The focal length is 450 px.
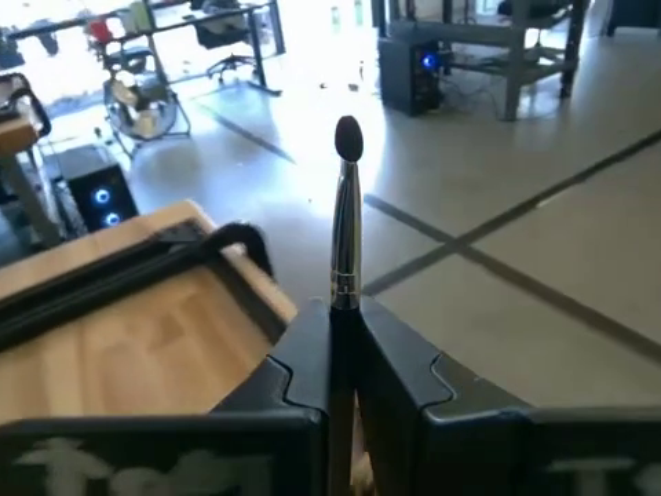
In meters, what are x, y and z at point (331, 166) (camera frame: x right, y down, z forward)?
(0.000, -0.494, 2.711)

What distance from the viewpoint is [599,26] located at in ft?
14.273

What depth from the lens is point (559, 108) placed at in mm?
3043

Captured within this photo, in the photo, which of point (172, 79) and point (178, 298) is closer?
point (178, 298)

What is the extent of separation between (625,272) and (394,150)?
1.468 metres

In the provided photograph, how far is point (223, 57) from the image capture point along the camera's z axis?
446.5 cm

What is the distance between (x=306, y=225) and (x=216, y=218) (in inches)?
20.31

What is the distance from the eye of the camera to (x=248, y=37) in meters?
4.284

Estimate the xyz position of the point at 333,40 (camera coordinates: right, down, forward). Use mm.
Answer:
(31, -2157, 4647)

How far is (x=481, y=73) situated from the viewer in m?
3.270

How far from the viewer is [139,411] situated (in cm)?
35.2

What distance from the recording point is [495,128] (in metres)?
2.889

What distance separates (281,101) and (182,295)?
3.690 metres

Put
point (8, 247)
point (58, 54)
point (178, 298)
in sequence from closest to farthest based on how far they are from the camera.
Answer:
1. point (178, 298)
2. point (8, 247)
3. point (58, 54)

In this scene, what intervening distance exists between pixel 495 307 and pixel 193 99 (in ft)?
12.111

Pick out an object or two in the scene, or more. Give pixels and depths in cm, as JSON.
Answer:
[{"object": "silver ferrule", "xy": [342, 292], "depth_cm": 10.0}]

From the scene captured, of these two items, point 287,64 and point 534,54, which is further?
point 287,64

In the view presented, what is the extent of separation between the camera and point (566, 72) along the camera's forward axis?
319.4cm
